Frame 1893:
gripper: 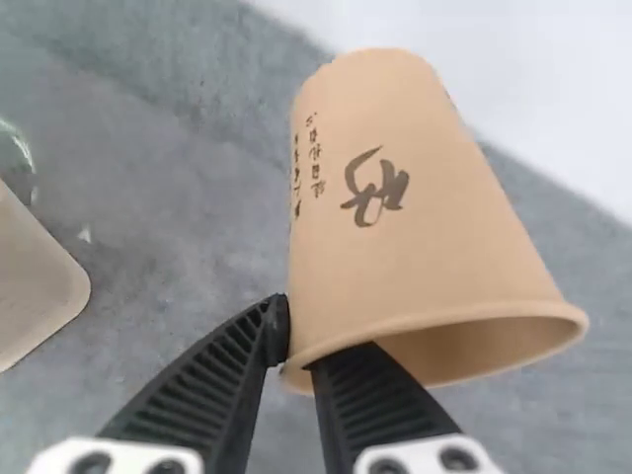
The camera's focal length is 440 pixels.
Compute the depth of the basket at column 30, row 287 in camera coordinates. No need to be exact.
around 23 centimeters
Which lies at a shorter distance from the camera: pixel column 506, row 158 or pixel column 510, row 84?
pixel column 510, row 84
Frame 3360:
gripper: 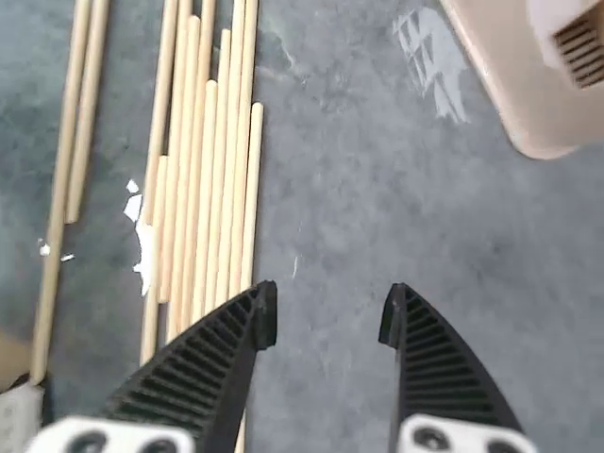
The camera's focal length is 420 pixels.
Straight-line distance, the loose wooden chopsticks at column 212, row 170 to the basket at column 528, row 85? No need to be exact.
around 15 centimeters
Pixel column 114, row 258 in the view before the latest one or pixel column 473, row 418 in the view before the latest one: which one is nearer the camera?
pixel column 114, row 258 in the view before the latest one
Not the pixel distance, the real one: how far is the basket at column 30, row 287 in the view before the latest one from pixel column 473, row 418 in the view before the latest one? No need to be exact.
around 28 centimeters
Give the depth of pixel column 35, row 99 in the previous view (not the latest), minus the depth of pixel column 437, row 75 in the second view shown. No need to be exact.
4 centimeters
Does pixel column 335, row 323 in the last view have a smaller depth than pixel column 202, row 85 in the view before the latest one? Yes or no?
yes
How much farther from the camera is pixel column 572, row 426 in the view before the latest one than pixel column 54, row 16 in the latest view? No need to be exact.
12 centimeters
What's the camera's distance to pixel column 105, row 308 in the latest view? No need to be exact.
around 22 centimeters
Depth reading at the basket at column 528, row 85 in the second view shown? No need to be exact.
around 19 centimeters
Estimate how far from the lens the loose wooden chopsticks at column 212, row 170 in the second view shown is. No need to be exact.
around 22 centimeters
